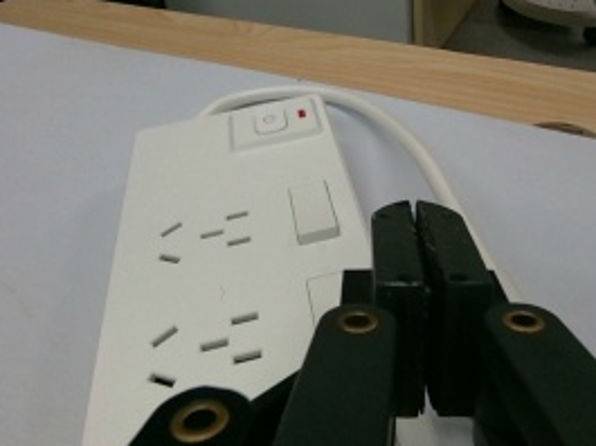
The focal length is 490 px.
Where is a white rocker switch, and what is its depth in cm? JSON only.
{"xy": [313, 210], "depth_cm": 16.8}
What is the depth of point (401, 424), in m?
0.116
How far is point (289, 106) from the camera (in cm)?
21.5
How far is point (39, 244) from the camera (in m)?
0.206
